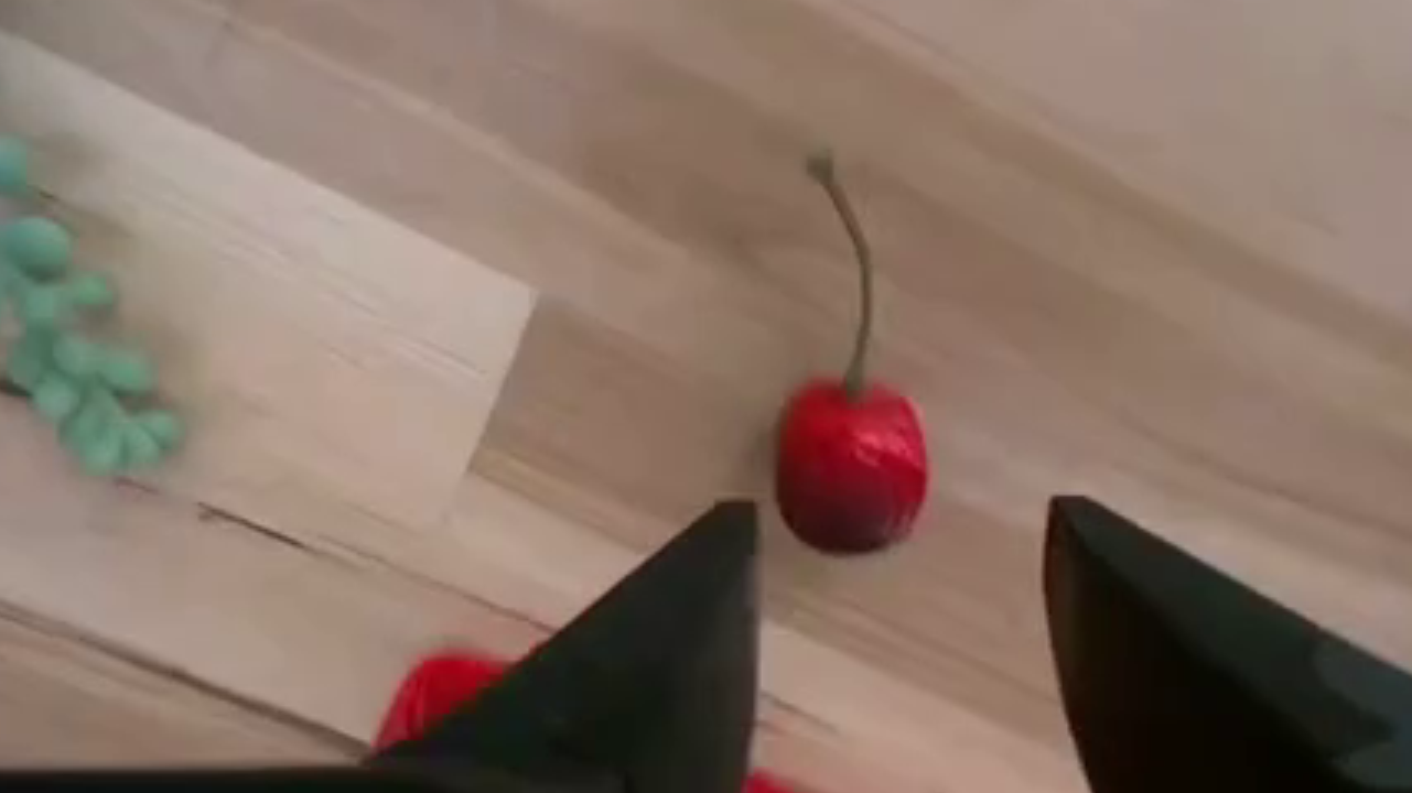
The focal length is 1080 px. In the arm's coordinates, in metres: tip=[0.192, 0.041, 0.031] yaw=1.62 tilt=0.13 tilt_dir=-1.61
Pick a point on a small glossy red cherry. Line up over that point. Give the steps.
Small glossy red cherry: pixel (848, 464)
Where the gripper would land: (931, 405)
Error right in the picture ≈ -0.010 m
Error up in the picture ≈ -0.005 m
Picture right, in the arm's axes = (cos(yaw), sin(yaw)) = (cos(1.62), sin(1.62)) = (-0.049, 0.999)
Picture up, in the arm's axes = (-sin(yaw), cos(yaw)) = (-0.999, -0.049)
Move = error right * picture right + error up * picture up = -0.010 * (-0.049, 0.999) + (-0.005) * (-0.999, -0.049) = (0.005, -0.010) m
Target = tip + move = (0.192, 0.041) + (0.005, -0.010) = (0.197, 0.031) m
Distance to move = sqrt(0.005^2 + (-0.010)^2) = 0.011 m
Lined up before the move (within 0.02 m)? 0.011 < 0.02, so yes
